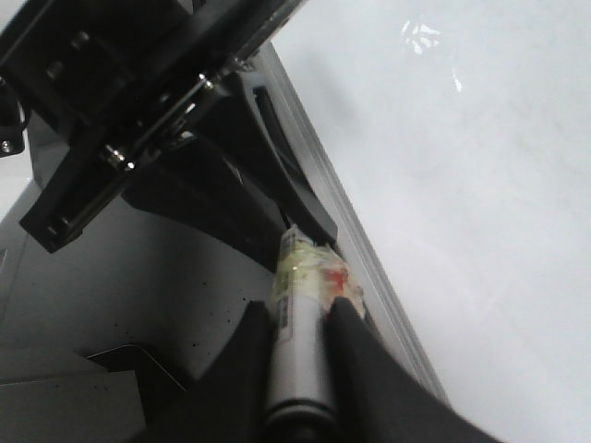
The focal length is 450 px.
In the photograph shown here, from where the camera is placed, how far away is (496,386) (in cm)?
20.6

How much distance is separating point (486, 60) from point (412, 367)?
156mm

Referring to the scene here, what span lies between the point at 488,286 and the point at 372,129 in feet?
0.346

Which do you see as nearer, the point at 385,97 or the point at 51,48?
the point at 51,48

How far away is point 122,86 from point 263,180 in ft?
0.172

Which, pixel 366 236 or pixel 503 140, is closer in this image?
pixel 503 140

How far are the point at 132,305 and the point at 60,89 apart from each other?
871 millimetres

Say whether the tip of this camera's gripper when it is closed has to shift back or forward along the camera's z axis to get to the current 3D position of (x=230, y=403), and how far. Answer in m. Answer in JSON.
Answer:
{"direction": "back", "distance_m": 0.047}

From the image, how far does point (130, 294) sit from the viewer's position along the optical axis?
921 millimetres

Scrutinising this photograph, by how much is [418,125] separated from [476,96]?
31mm

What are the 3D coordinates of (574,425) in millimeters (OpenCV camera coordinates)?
(113, 88, 186)

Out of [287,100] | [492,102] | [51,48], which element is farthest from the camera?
[287,100]

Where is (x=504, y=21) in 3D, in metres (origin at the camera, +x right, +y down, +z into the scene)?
(0.099, -0.091, 0.219)

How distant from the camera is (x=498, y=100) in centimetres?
21.8

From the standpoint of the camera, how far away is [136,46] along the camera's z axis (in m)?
0.127

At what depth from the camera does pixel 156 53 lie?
0.427ft

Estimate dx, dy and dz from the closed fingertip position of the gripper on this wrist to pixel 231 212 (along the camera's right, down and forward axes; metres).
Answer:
(-0.026, -0.031, 0.049)

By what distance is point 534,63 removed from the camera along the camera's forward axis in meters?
0.209

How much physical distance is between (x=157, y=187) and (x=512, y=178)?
0.516 feet

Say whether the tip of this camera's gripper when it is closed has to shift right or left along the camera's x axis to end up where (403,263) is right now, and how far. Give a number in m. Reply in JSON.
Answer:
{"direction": "right", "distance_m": 0.054}

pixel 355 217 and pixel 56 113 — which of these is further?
pixel 355 217

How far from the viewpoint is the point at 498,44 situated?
0.722ft

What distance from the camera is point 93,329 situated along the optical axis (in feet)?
3.043

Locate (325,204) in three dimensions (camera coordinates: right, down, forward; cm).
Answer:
(1.6, -0.4, 26.9)

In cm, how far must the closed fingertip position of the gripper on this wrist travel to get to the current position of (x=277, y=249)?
6.0

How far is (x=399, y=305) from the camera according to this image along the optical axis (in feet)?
0.767

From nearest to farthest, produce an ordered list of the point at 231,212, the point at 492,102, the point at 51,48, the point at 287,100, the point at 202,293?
the point at 51,48 < the point at 231,212 < the point at 492,102 < the point at 287,100 < the point at 202,293
